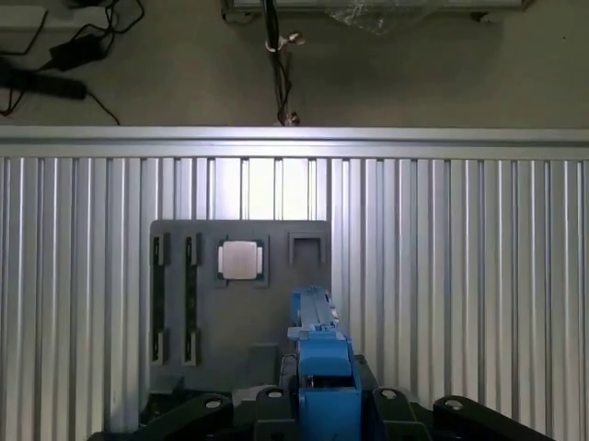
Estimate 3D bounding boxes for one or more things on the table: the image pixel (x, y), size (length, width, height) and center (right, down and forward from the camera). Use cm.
gray plastic board: [205, 326], [19.8, 19.0, 3.5], [-5.9, 9.4, 39.9] cm

